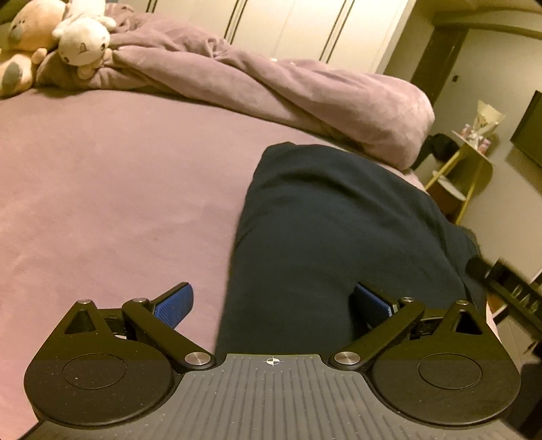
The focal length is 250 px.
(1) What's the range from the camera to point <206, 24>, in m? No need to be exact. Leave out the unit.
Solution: 1.6
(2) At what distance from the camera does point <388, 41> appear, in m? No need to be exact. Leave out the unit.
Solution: 1.5
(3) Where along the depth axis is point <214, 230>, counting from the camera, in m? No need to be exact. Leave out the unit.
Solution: 0.3
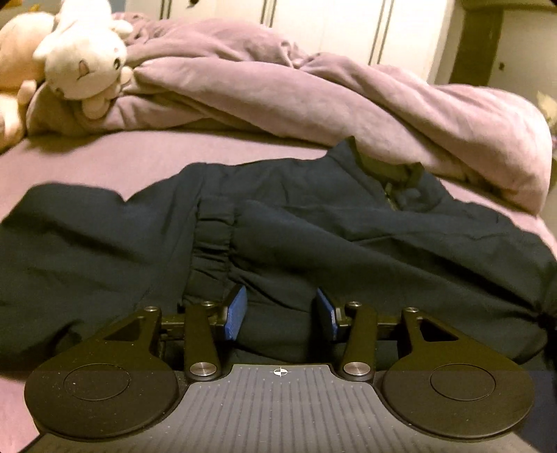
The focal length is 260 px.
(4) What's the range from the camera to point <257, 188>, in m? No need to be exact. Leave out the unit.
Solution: 0.2
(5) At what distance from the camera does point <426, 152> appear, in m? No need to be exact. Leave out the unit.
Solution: 0.4
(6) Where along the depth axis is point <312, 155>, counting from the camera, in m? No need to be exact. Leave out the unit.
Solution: 0.4
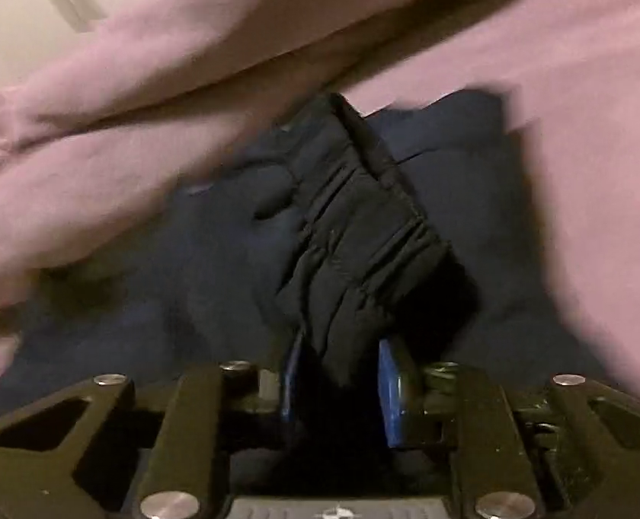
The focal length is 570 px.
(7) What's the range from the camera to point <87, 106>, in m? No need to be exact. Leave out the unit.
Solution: 0.5
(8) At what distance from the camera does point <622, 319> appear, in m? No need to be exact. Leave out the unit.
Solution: 0.2
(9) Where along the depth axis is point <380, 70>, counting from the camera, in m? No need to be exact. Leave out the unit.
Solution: 0.4
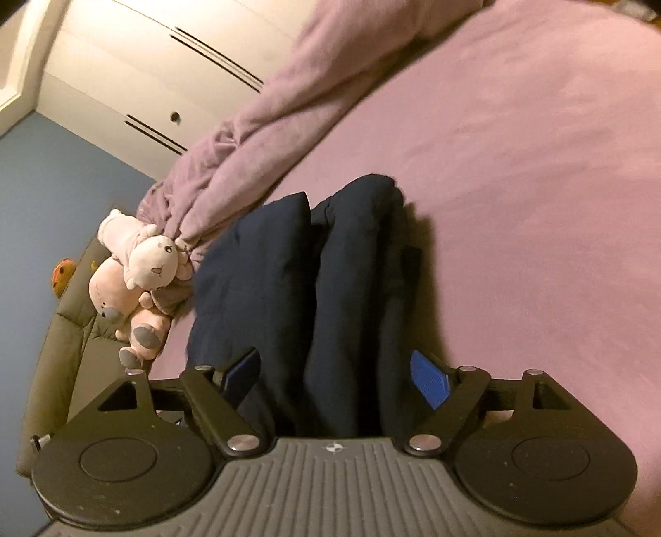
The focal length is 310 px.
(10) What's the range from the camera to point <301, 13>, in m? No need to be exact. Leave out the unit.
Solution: 1.4
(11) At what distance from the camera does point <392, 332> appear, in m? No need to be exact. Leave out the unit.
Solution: 0.2
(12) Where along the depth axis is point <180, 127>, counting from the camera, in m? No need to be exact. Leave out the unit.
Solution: 2.0
